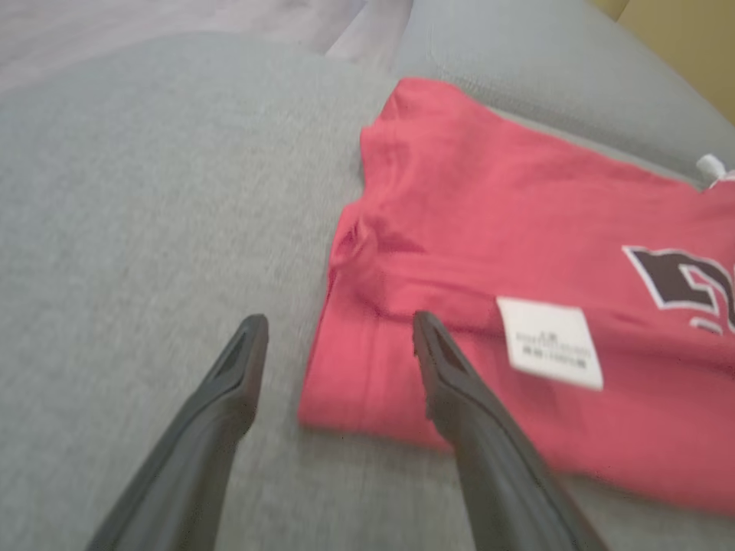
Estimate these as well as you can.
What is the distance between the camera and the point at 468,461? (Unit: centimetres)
~7.5 centimetres.
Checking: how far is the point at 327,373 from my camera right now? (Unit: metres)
~0.103 metres.
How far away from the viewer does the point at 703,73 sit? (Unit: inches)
~31.7 inches.
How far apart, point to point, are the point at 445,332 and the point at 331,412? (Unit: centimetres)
~3.7 centimetres.
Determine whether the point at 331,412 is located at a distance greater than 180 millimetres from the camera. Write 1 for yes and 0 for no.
0
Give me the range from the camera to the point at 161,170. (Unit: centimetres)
~15.9 centimetres.
